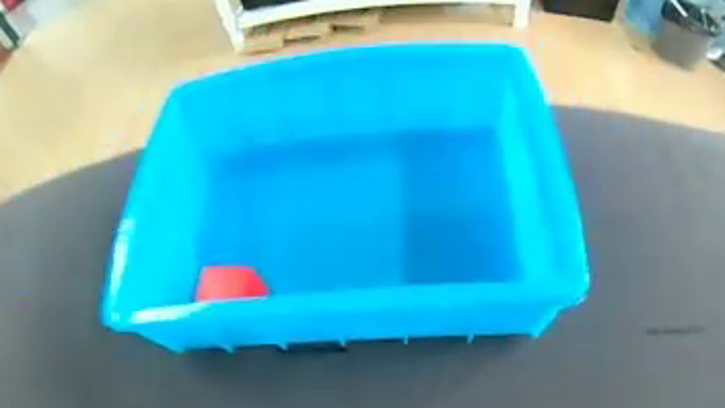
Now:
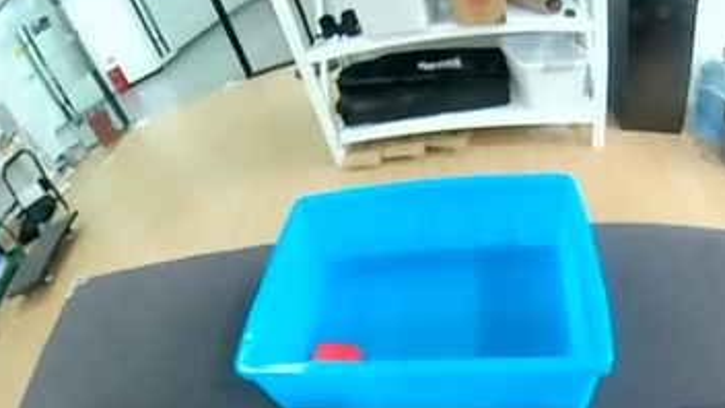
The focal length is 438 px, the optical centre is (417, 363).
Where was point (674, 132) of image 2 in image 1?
[604, 20]
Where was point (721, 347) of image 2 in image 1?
[689, 260]
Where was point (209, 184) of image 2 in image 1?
[100, 87]
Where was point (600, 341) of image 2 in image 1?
[569, 260]
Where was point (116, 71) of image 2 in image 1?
out of view
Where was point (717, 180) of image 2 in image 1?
[649, 71]
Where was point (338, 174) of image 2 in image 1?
[235, 58]
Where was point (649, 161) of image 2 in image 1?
[576, 45]
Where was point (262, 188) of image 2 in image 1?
[156, 83]
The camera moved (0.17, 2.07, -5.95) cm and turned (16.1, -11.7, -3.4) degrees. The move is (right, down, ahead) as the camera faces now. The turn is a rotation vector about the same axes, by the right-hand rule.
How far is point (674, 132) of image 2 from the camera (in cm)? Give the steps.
In image 1: (604, 20)
Lens distortion: too large to triangulate
Depth ≈ 149.1 cm
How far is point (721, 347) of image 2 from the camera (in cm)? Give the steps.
In image 1: (689, 260)
Lens distortion: too large to triangulate
Depth ≈ 27.4 cm
